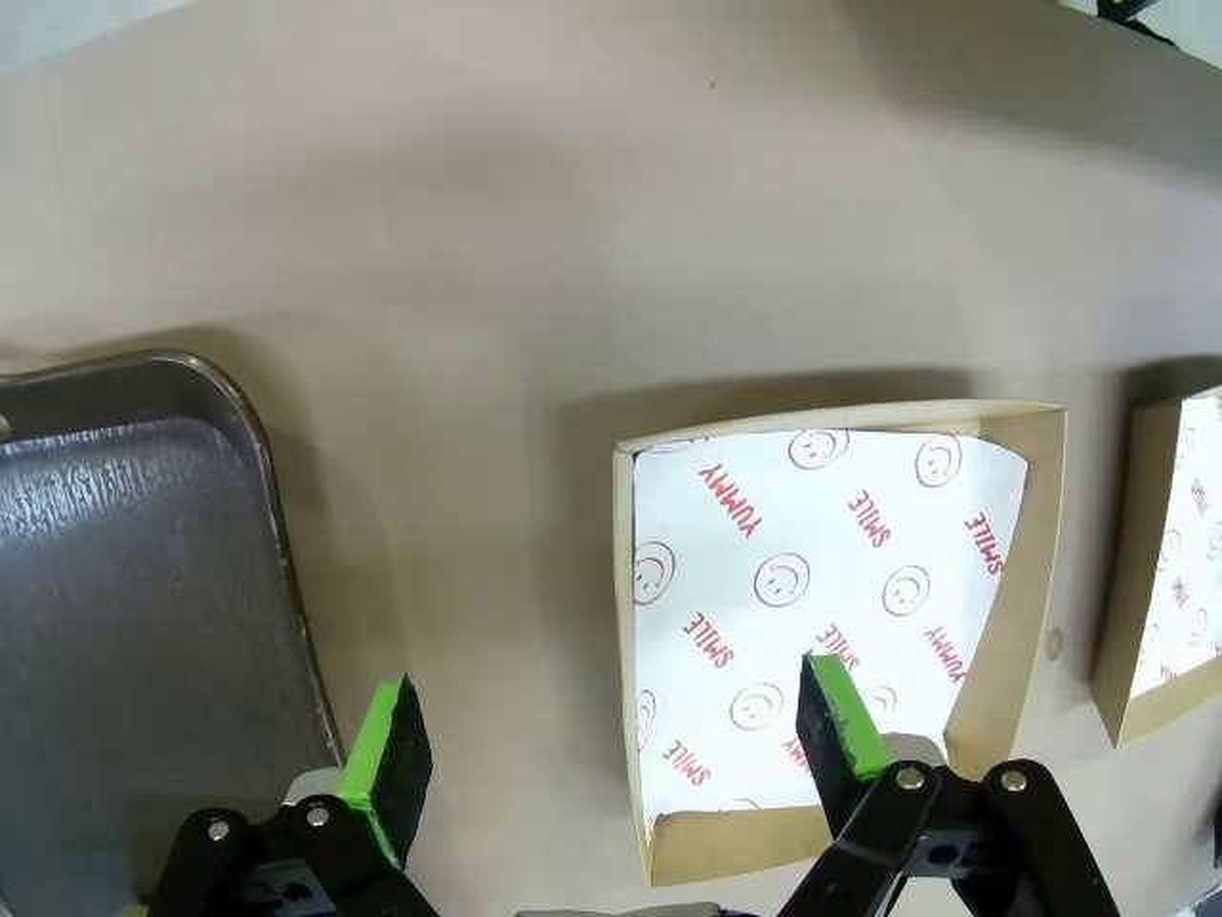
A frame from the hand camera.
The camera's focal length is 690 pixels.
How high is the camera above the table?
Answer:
About 0.180 m
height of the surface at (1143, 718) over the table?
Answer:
About 0.021 m
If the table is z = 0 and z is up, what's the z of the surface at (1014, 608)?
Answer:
About 0.018 m
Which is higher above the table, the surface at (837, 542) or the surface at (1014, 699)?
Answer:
The surface at (1014, 699)
